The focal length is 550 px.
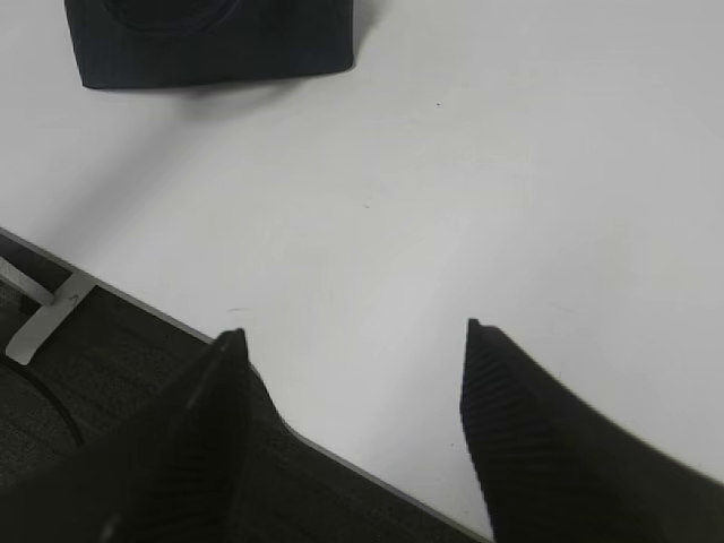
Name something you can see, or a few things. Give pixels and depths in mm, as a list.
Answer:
- metal bracket [45,311]: 1212 mm

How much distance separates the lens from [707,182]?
437 millimetres

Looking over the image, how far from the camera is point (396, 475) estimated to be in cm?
31.7

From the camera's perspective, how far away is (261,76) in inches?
18.85

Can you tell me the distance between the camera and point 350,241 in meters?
0.402

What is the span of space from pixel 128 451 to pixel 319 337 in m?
0.289

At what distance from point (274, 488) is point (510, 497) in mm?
1040

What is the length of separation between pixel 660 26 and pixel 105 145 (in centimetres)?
52.0

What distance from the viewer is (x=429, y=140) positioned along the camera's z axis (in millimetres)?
457

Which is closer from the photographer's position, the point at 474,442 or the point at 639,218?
the point at 474,442

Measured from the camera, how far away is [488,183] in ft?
1.421

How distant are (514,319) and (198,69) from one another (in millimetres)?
321

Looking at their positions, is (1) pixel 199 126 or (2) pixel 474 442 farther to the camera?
(1) pixel 199 126

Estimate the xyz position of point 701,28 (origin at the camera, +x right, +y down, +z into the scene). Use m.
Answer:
(0.327, -0.215, 0.542)

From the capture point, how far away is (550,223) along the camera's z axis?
414 millimetres

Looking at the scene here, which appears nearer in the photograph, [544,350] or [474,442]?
[474,442]

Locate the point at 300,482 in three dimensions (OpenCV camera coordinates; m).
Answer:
(-0.120, 0.432, 1.040)

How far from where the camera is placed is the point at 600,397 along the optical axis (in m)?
0.343
